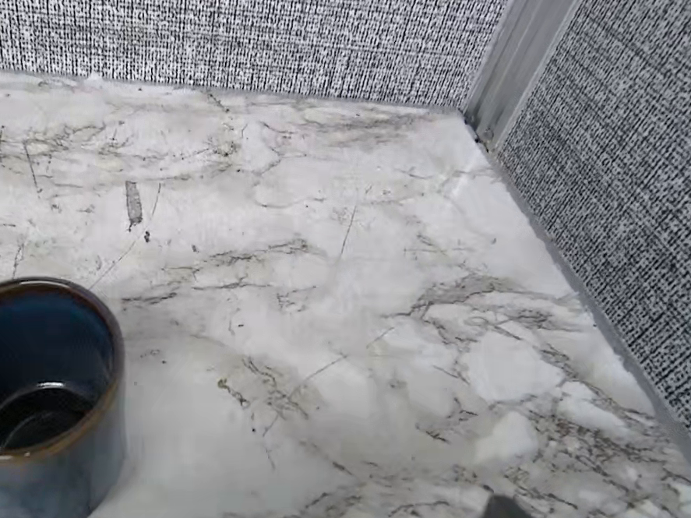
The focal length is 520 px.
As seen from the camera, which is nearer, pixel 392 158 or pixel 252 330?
pixel 252 330

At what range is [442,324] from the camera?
330mm

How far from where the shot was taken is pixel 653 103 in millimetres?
424

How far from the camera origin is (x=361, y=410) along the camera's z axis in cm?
27.4

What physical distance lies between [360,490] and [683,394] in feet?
0.856

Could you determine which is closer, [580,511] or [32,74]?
[580,511]

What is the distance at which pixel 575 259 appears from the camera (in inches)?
19.15

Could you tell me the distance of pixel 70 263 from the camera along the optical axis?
0.275 meters

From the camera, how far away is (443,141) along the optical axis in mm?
474

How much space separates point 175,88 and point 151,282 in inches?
8.31

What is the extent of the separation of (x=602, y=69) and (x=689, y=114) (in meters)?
0.084

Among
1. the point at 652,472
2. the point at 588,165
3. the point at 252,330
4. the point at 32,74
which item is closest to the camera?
the point at 252,330

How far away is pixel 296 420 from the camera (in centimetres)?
25.8

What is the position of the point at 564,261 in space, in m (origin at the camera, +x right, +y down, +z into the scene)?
(0.175, 0.000, 0.497)

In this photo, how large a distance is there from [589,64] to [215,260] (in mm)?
351

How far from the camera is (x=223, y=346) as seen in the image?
27.2 cm

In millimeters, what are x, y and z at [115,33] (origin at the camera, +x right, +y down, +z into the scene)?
(-203, -188, 421)

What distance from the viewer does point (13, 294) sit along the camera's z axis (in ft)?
0.541

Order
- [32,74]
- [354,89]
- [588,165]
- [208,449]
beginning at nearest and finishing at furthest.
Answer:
[208,449] < [32,74] < [588,165] < [354,89]

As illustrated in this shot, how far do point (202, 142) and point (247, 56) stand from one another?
0.128m

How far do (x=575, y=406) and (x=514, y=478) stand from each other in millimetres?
64

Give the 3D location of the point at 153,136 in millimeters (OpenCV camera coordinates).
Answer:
(-147, -87, 371)

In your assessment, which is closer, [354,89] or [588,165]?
[588,165]
